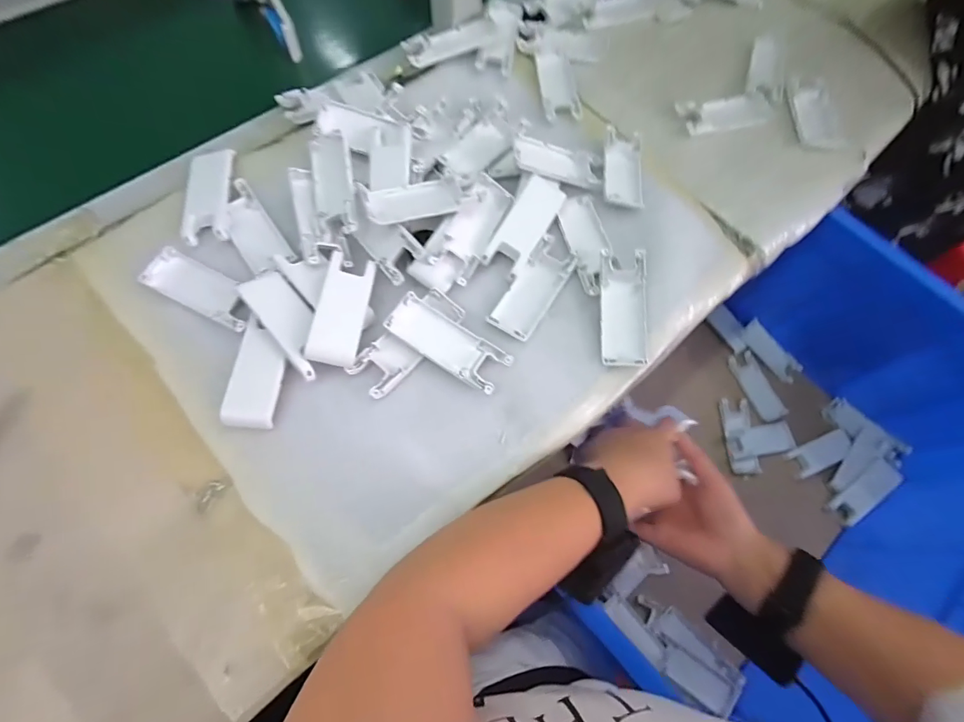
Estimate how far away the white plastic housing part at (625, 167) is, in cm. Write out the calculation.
Endpoints: (614, 128), (616, 205)
Real size ≈ 7.9 cm
Apparent size = √((616 − 614)² + (205 − 128)²) = 77 px
Focal length ≈ 450 px
Distance from the camera = focal length × real size / apparent size = 450 × 7.9 / 77 = 46.2 cm
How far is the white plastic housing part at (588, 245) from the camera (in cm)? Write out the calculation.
Endpoints: (565, 202), (600, 292)
Real size ≈ 9.2 cm
Apparent size = √((600 − 565)² + (292 − 202)²) = 97 px
Distance from the camera = focal length × real size / apparent size = 450 × 9.2 / 97 = 42.7 cm
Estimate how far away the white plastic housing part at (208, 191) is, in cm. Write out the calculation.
Endpoints: (205, 153), (198, 244)
Real size ≈ 8.6 cm
Apparent size = √((205 − 198)² + (244 − 153)²) = 91 px
Distance from the camera = focal length × real size / apparent size = 450 × 8.6 / 91 = 42.5 cm
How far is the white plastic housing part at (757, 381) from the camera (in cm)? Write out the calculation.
Endpoints: (736, 354), (776, 420)
Real size ≈ 12.1 cm
Apparent size = √((776 − 736)² + (420 − 354)²) = 77 px
Distance from the camera = focal length × real size / apparent size = 450 × 12.1 / 77 = 70.7 cm
